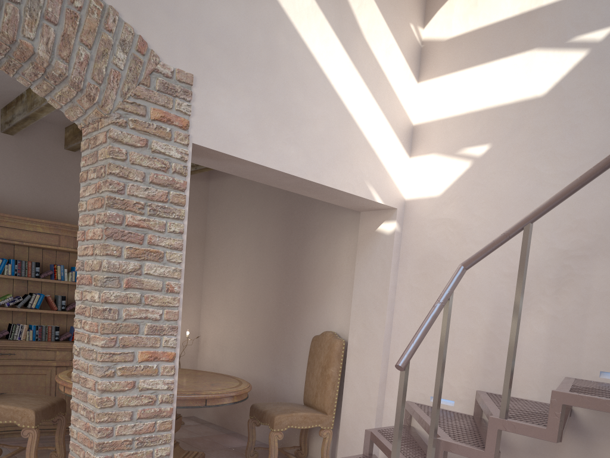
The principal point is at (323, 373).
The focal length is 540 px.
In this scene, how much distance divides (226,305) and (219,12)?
3.35 m

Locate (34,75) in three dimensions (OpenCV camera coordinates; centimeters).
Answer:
(-137, -141, 255)

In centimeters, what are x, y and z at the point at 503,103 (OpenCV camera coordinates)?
(121, -182, 364)

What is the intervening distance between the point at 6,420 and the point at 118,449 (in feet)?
4.63

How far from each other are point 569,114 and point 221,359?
13.5 ft

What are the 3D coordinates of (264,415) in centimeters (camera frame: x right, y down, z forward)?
(-49, 35, 450)

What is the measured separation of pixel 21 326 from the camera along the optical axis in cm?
492

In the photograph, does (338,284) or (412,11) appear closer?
(412,11)

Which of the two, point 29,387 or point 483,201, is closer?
point 483,201

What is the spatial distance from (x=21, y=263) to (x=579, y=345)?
4629mm

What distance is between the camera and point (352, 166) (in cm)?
379

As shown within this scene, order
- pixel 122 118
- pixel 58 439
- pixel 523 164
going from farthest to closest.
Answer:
pixel 58 439 → pixel 523 164 → pixel 122 118

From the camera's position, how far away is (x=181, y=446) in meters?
5.16

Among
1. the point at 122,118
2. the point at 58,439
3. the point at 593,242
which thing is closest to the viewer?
the point at 122,118

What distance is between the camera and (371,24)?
12.2 feet

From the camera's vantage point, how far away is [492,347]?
3.71 metres

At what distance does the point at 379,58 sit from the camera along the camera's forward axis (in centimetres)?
381

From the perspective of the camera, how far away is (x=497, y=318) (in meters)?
3.69

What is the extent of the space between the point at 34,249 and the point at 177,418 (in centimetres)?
220

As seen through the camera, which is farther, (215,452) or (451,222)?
(215,452)

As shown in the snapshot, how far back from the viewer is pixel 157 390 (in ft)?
9.83

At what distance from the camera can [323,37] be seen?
11.3 feet

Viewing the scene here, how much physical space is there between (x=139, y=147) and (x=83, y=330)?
1.01 meters
